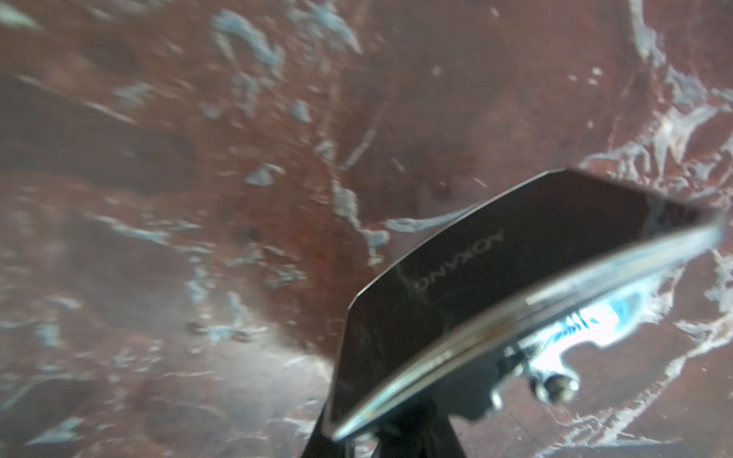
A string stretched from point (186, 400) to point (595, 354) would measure 16 cm.
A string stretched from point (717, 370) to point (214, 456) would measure 23 cm.
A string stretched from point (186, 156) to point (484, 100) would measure 8 cm.
